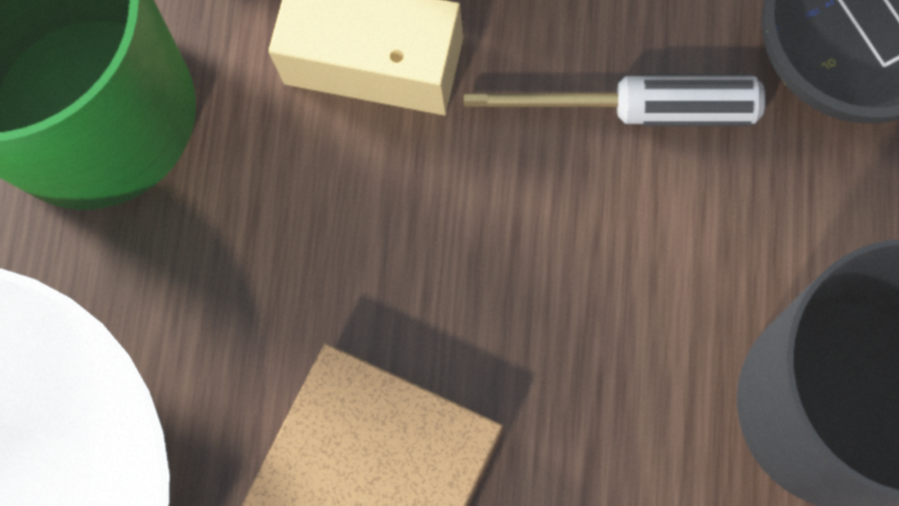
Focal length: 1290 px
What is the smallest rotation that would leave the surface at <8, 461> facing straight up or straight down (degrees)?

0

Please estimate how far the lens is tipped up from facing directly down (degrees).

14

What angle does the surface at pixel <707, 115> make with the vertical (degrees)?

23

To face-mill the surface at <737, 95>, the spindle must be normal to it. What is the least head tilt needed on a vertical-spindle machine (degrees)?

6

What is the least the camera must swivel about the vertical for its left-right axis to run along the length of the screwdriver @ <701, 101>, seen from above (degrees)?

1

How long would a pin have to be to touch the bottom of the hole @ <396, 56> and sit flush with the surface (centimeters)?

0.4

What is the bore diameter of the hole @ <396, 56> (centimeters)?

0.6

